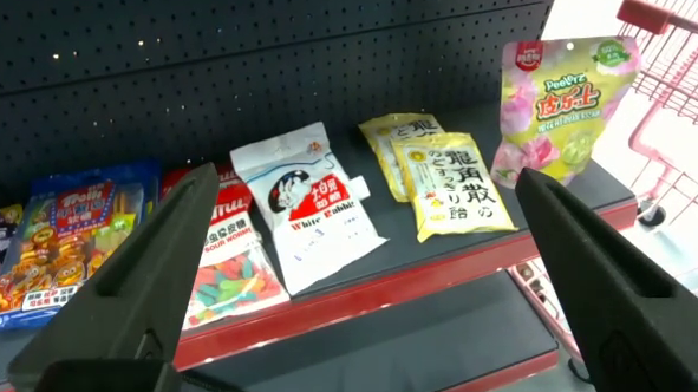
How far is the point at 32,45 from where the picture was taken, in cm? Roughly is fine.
44 centimeters
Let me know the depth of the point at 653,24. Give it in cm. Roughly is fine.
51 centimeters
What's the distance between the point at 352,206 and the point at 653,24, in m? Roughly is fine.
0.46 meters
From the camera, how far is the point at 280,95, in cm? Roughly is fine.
59 centimeters
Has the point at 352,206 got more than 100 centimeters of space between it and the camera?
no
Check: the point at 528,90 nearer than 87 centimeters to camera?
yes
